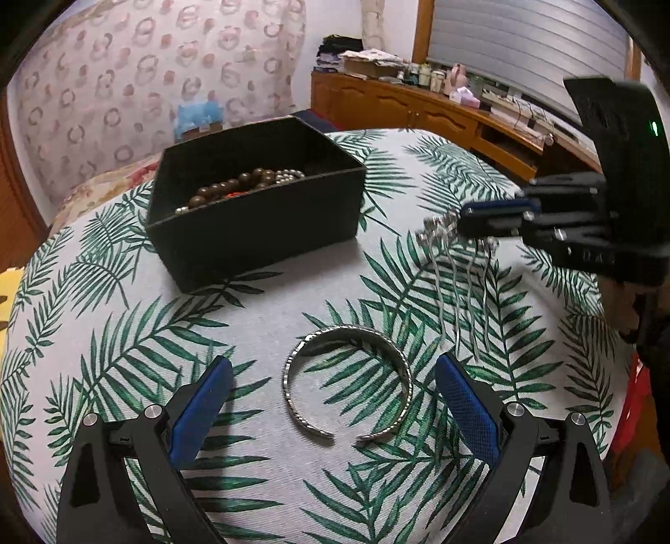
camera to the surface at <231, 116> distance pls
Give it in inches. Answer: I'd say 61.4 inches.
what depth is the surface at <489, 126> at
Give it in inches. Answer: That's 34.4 inches.
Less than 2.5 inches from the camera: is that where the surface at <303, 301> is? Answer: no
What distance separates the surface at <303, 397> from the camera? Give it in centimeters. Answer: Close to 11.4 centimeters.
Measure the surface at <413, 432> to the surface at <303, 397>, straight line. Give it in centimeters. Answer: My estimate is 5.6 centimeters.
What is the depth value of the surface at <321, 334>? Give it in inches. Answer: Depth: 5.1 inches.
